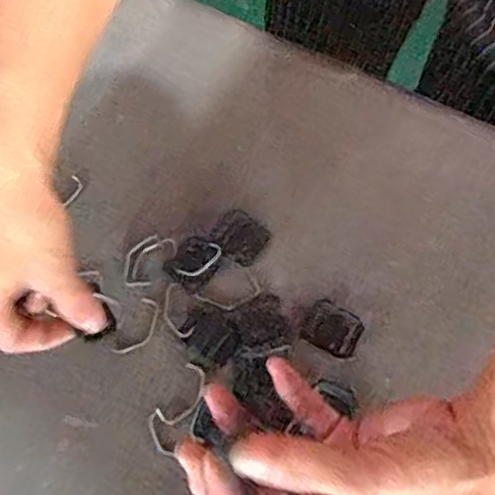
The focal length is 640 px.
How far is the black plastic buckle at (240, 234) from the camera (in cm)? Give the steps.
Endpoints: (216, 221), (263, 252)
Physical size ~ 3.8 cm
Apparent size = sqrt((263 - 216)**2 + (252 - 221)**2) = 56 px
Depth = focal length * physical size / apparent size = 640 * 3.8 / 56 = 43.4 cm
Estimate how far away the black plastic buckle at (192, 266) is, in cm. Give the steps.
Endpoints: (211, 240), (177, 283)
Physical size ~ 3.6 cm
Apparent size = sqrt((211 - 177)**2 + (283 - 240)**2) = 55 px
Depth = focal length * physical size / apparent size = 640 * 3.6 / 55 = 41.9 cm
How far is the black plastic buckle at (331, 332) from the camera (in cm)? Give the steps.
Endpoints: (302, 311), (358, 343)
Physical size ~ 4.1 cm
Apparent size = sqrt((358 - 302)**2 + (343 - 311)**2) = 64 px
Depth = focal length * physical size / apparent size = 640 * 4.1 / 64 = 41.0 cm
